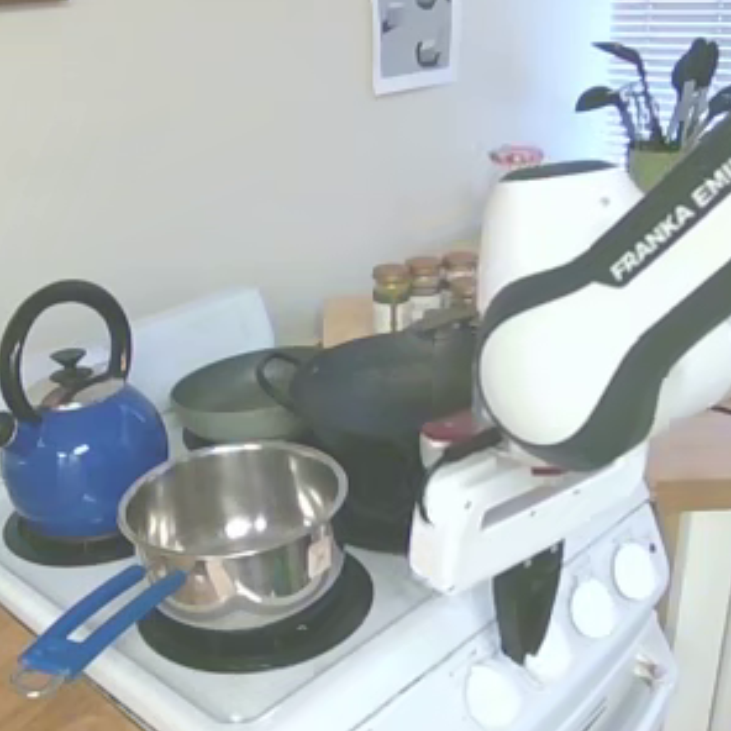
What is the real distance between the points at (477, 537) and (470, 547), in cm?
0.8
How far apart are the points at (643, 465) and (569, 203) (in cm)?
23.5
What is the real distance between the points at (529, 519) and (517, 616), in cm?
8.7
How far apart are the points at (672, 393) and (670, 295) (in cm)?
6.6
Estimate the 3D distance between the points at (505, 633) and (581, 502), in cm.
11.4
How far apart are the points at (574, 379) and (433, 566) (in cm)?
19.7
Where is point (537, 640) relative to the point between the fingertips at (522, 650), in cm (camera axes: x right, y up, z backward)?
0.7, 1.1, 1.3
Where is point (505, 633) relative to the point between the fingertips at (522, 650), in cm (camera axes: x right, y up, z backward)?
-1.4, 1.4, 0.5
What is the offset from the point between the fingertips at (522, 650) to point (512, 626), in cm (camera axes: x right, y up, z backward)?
-1.1, 2.2, 1.7
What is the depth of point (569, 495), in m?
0.643
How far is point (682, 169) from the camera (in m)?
0.397
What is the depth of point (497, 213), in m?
0.564
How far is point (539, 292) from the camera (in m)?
0.454
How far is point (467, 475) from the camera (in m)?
0.586
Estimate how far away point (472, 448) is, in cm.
59.1
